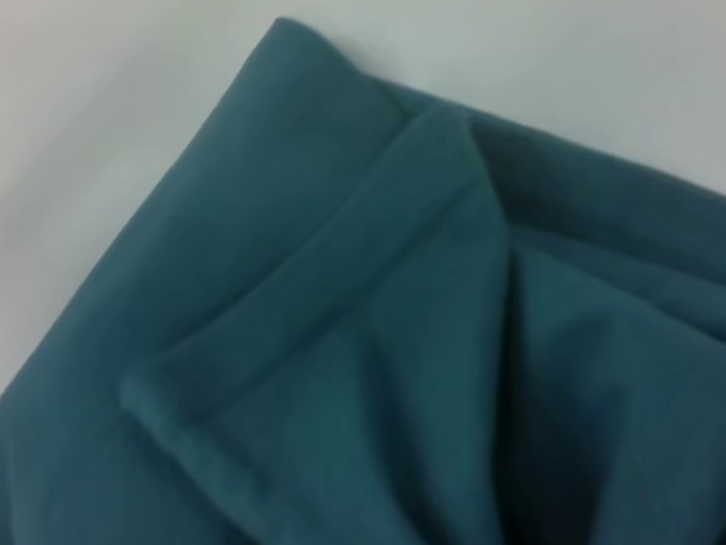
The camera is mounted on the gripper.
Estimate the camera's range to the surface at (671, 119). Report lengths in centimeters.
25.7 cm

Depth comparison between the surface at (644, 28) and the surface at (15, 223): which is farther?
the surface at (15, 223)

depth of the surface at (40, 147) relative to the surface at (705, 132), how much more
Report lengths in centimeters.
9.1 cm

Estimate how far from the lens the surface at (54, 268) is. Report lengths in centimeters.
31.4 cm

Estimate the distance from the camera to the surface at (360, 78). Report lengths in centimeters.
29.8 cm

